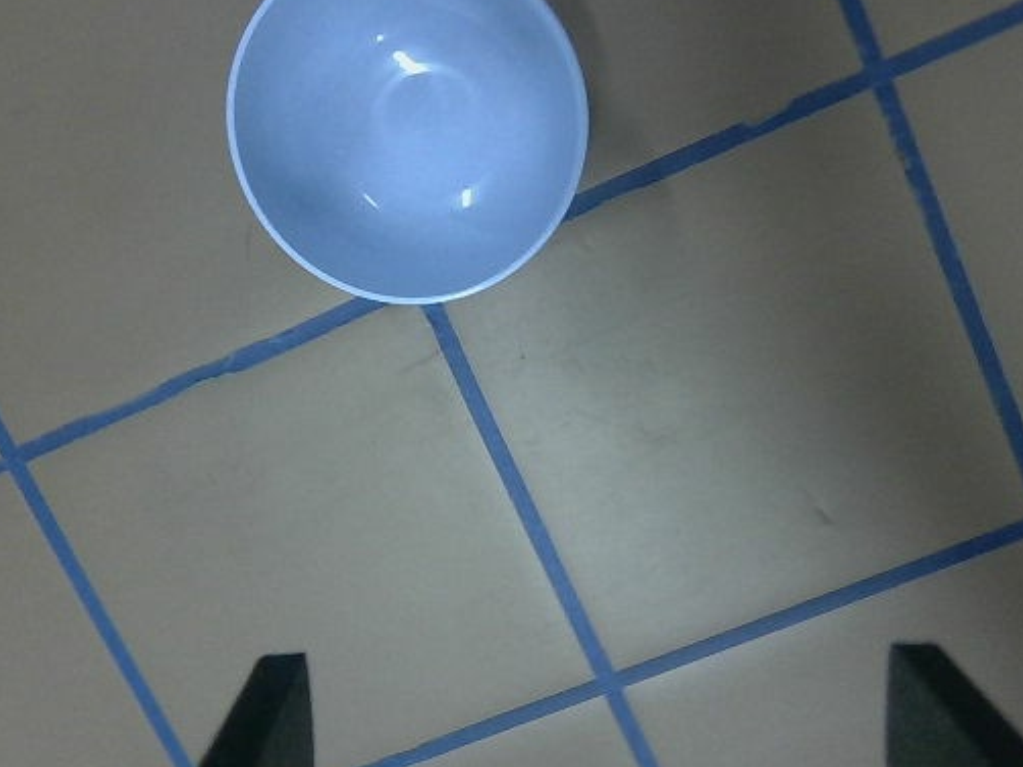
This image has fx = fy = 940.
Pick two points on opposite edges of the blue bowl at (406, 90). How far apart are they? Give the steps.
True span: about 14.9 cm
Opposite edges: (248, 197), (566, 38)
Span in the image = sqrt((566 - 248)^2 + (197 - 38)^2) = 356 px
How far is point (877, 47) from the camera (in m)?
0.441
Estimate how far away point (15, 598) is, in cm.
51.5
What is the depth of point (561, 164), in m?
0.402
